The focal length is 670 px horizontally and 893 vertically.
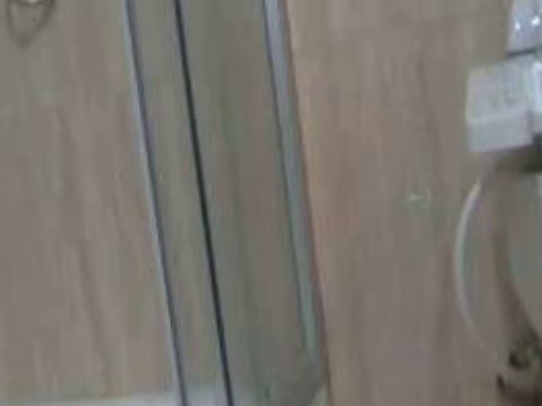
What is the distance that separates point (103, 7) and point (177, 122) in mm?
528

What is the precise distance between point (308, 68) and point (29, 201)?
621 mm

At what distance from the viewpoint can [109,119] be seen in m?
1.333

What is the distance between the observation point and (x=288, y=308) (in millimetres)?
1201

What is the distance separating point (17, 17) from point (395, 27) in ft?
2.461

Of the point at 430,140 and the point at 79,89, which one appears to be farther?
the point at 79,89

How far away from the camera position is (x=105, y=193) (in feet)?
4.429

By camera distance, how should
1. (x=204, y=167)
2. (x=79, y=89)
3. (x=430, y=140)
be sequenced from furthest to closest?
(x=79, y=89) > (x=430, y=140) > (x=204, y=167)

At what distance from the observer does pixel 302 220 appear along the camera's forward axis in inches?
49.19

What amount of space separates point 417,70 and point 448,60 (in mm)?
54

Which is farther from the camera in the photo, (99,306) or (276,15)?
(99,306)

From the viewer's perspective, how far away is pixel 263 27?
48.27 inches

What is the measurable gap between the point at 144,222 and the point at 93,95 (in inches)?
8.40

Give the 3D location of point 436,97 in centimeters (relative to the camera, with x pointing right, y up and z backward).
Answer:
(29.1, 13.8, -116.4)

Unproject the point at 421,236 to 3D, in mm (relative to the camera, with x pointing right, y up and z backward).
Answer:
(274, -45, -1192)

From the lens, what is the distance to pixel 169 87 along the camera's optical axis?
2.814 feet

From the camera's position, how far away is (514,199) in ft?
2.832

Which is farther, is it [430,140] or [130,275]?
[130,275]

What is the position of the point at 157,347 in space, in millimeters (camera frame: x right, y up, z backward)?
(-225, -218, -1343)

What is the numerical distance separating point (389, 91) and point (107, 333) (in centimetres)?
67.6

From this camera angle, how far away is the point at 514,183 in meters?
0.860

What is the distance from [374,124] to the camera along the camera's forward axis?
119.9 centimetres

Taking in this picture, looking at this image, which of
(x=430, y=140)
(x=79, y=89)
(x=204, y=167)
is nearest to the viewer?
(x=204, y=167)
